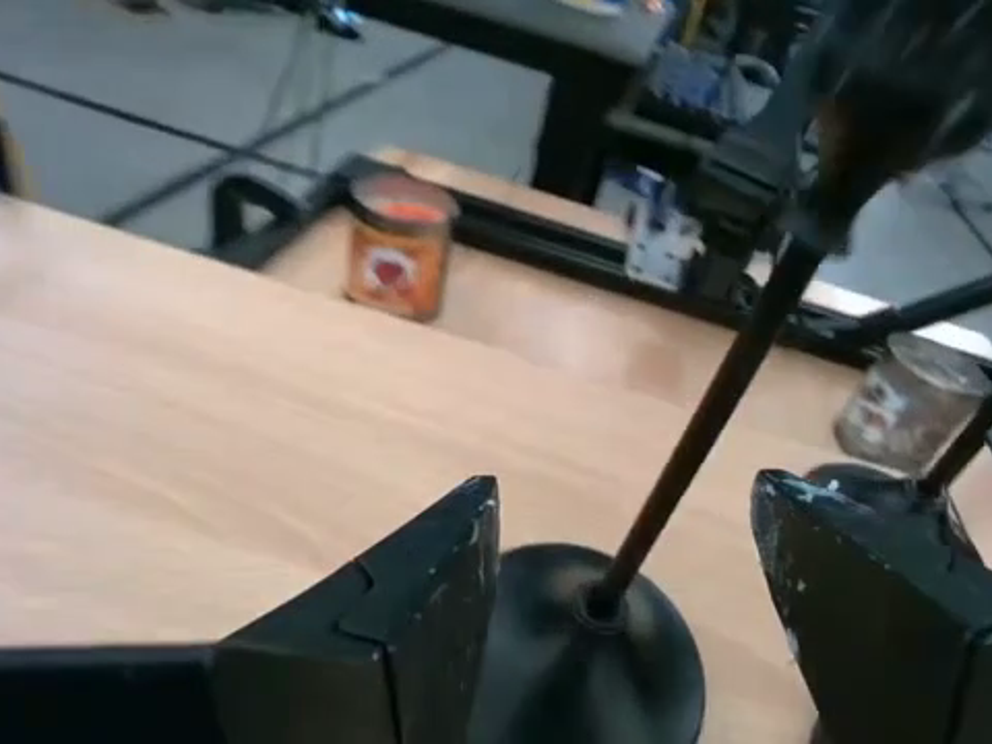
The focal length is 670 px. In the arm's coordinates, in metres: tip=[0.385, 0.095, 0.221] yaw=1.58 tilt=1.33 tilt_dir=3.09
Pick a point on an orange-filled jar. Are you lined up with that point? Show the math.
Orange-filled jar: pixel (404, 209)
Spot straight below the gripper: (531, 716)
Offset right in the picture ≈ -0.096 m
Offset up in the picture ≈ 0.377 m
Picture right, in the arm's axes = (cos(yaw), sin(yaw)) = (cos(1.58), sin(1.58)) = (-0.009, 1.000)
Picture up, in the arm's axes = (-sin(yaw), cos(yaw)) = (-1.000, -0.009)
Move = offset right × picture right + offset up × picture up = -0.096 × (-0.009, 1.000) + 0.377 × (-1.000, -0.009) = (-0.376, -0.099) m
Target = tip + move = (0.385, 0.095) + (-0.376, -0.099) = (0.009, -0.004) m
Length of the move = √((-0.376)² + (-0.099)²) = 0.389 m
Lined up (within 0.02 m)? 0.389 ≥ 0.02, so no
